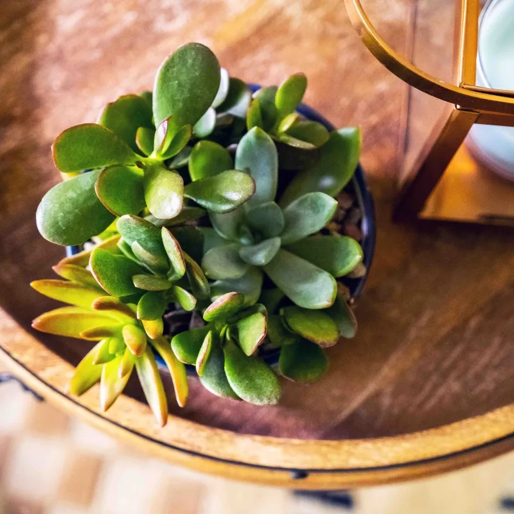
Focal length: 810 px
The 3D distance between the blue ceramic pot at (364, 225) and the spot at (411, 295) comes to 61 millimeters.
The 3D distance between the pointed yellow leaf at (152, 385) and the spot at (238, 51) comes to 201 millimeters.
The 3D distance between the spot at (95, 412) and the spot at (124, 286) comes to 87 millimeters.
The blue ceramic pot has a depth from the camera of 363 millimeters.
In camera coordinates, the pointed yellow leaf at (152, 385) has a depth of 323 millimeters.
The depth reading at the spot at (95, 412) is 365 millimeters.
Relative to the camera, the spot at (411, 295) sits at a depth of 405 millimeters.
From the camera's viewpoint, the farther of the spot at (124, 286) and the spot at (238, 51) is the spot at (238, 51).
